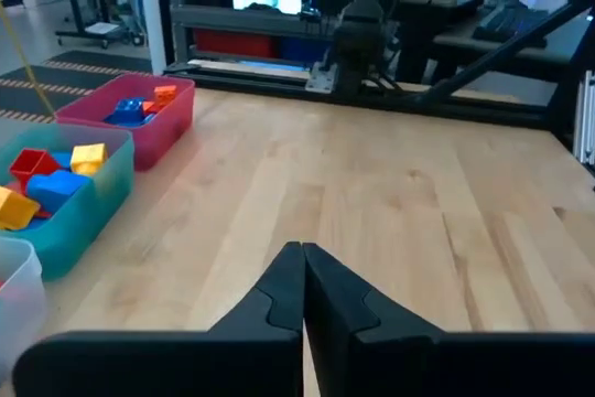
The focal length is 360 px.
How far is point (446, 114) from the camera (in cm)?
64.0
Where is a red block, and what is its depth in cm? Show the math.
Pixel: (34, 163)
Edge pixels: (15, 178), (49, 153)
Span in the image = √((49 − 15)² + (178 − 153)²) = 42 px
Real span ≈ 4.1 cm
Distance = focal length × real span / span in the image = 360 × 4.1 / 42 = 35.1 cm
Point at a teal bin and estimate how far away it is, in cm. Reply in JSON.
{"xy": [66, 235], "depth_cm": 31.9}
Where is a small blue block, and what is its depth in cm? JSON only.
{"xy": [58, 158], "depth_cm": 42.2}
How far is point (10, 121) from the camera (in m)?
2.22
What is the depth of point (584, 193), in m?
0.47
